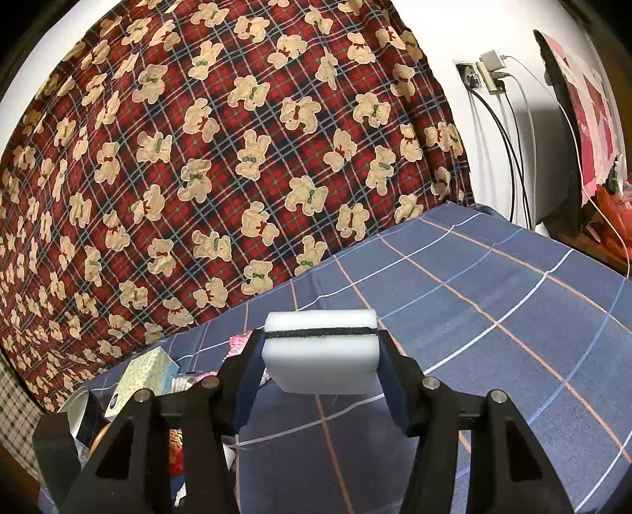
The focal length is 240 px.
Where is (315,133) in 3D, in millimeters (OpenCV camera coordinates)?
(-5, -229, 354)

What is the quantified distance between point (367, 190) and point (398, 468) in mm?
409

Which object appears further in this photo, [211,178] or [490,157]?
[490,157]

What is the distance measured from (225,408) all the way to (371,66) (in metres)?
0.511

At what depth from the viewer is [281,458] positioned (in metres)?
0.157

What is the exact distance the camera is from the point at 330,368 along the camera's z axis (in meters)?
0.105

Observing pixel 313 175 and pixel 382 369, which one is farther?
pixel 313 175

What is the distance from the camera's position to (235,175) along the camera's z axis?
0.362m

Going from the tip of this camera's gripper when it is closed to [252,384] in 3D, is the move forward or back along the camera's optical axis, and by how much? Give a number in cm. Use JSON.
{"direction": "back", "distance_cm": 4.0}

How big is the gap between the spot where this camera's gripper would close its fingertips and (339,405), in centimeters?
9.8

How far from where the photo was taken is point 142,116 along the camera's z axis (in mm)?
260

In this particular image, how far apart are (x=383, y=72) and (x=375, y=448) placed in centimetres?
54.1

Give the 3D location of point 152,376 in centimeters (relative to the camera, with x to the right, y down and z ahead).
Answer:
(-23.3, 14.5, 25.8)

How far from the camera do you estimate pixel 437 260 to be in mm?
302

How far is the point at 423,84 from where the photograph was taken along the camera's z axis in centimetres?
31.5

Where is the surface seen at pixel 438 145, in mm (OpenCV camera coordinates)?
(225, -239, 372)

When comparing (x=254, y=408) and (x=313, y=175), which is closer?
(x=254, y=408)

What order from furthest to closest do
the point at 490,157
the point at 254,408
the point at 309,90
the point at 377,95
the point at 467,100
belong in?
the point at 490,157 > the point at 467,100 > the point at 377,95 > the point at 309,90 > the point at 254,408

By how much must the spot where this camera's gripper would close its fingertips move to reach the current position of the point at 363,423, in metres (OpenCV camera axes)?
(0.034, 0.082, 0.033)

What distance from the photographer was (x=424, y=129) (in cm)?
36.6

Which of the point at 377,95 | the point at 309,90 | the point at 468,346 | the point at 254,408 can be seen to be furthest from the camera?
the point at 377,95

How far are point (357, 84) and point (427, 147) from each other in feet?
0.588

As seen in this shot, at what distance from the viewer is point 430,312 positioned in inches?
9.20

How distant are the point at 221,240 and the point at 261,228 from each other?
0.076 meters

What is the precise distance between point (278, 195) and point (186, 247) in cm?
18.6

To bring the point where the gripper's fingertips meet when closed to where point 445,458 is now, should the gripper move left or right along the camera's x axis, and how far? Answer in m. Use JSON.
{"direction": "right", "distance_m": 0.031}

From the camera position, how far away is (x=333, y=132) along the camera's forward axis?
0.358m
